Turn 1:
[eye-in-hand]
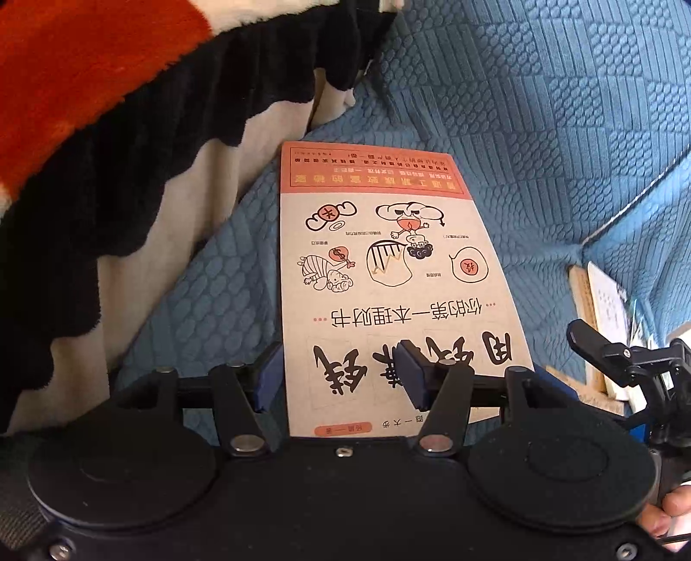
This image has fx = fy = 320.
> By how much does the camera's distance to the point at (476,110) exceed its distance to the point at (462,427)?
Around 24.0 cm, I think.
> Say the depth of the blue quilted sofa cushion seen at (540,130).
The depth is 28.6 cm.
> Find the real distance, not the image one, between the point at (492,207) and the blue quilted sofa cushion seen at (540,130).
My estimate is 11.5 cm.
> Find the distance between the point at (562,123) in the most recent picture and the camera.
It's 27.0 cm away.
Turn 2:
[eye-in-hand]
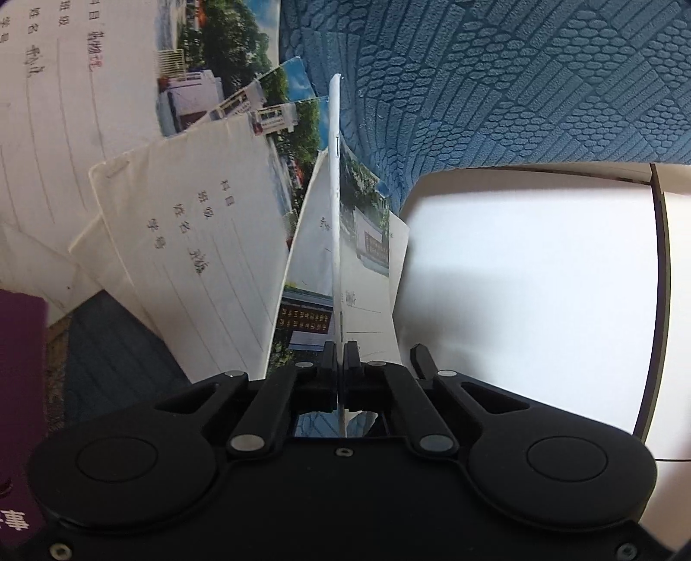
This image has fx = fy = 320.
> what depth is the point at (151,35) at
Maybe 10.4 cm.
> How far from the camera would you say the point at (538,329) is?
About 34.7 cm from the camera.
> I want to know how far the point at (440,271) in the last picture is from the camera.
Somewhere near 43.5 cm.
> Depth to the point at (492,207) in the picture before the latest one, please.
Around 30.7 cm.
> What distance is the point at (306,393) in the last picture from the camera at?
9.5 cm or so.
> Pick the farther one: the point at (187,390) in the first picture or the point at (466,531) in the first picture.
The point at (187,390) in the first picture is more distant.
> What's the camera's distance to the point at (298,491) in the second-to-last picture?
Approximately 4.7 cm.
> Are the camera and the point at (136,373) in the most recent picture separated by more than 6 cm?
Yes
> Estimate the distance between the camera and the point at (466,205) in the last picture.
Somewhere near 43.0 cm.
